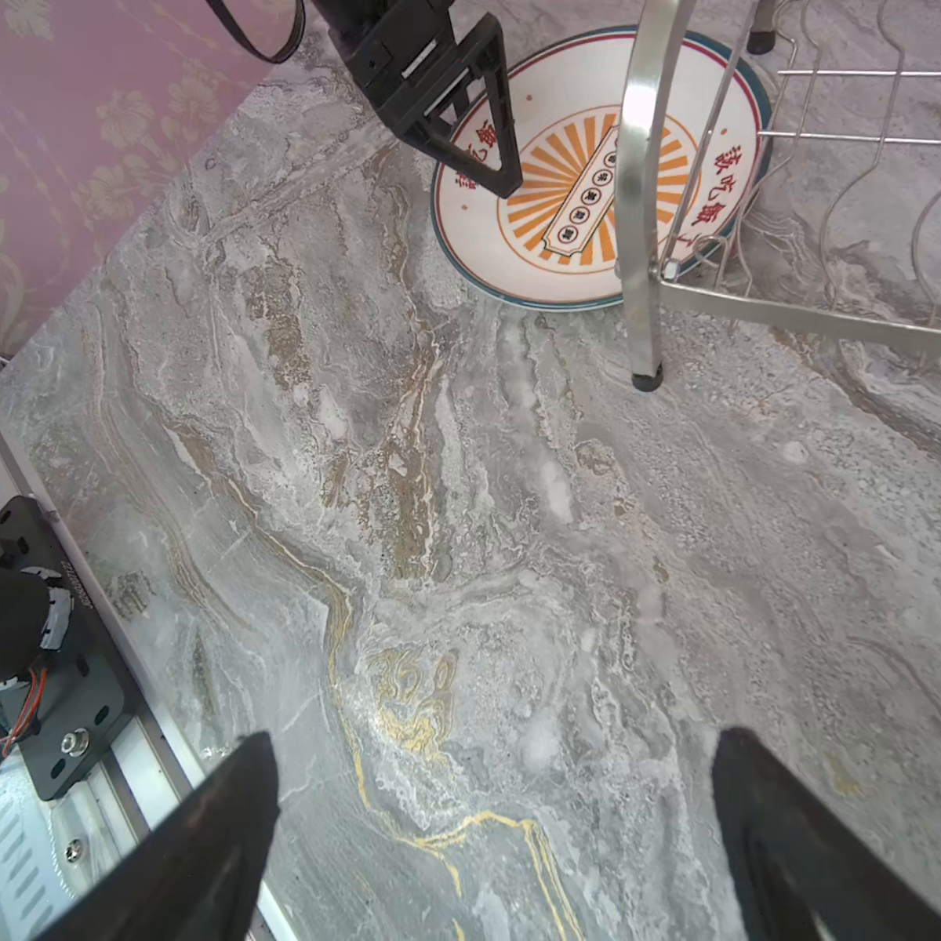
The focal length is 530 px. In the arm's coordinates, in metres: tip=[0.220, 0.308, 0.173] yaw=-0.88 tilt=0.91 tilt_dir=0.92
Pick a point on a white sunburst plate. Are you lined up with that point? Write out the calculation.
White sunburst plate: at (532, 243)
Going straight down, the gripper lands at: (592, 734)
Gap right in the image ~ -0.017 m
Gap up in the image ~ 0.262 m
Image right, in the arm's axes = (cos(yaw), sin(yaw)) = (cos(-0.88), sin(-0.88)) = (0.637, -0.771)
Image up, in the arm's axes = (-sin(yaw), cos(yaw)) = (0.771, 0.637)
Move = gap right * image right + gap up * image up = -0.017 * (0.637, -0.771) + 0.262 * (0.771, 0.637) = (0.191, 0.180) m
Goal = tip + move = (0.220, 0.308) + (0.191, 0.180) = (0.411, 0.488) m
Distance to move = sqrt(0.191**2 + 0.180**2) = 0.262 m
Lined up (within 0.02 m)? 0.262 >= 0.02, so no
